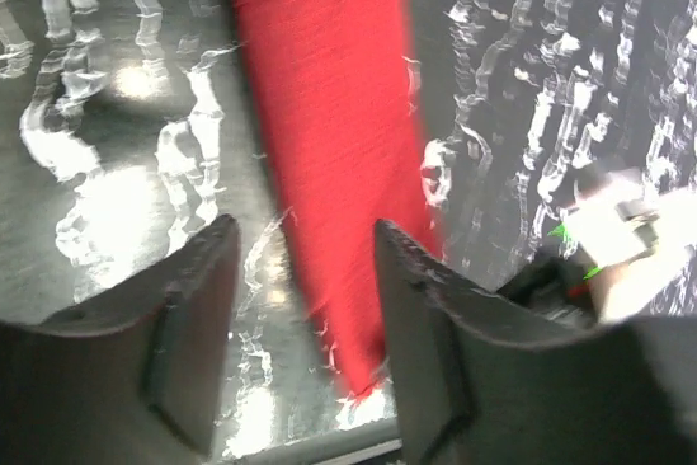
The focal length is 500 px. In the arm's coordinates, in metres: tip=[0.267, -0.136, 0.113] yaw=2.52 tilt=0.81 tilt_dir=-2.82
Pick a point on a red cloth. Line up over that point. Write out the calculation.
Red cloth: at (320, 10)
Spot straight below the gripper: (196, 159)
Gap right in the image ~ 0.057 m
Gap up in the image ~ 0.069 m
Image right, in the arm's axes = (cos(yaw), sin(yaw)) = (cos(2.52), sin(2.52)) = (-0.813, 0.582)
Image up, in the arm's axes = (-sin(yaw), cos(yaw)) = (-0.582, -0.813)
Move = gap right * image right + gap up * image up = 0.057 * (-0.813, 0.582) + 0.069 * (-0.582, -0.813) = (-0.086, -0.023) m
New position = tip + move = (0.267, -0.136) + (-0.086, -0.023) = (0.181, -0.159) m
Distance to move = sqrt((-0.086)**2 + (-0.023)**2) = 0.089 m
Lined up already (within 0.02 m)? 0.089 >= 0.02, so no
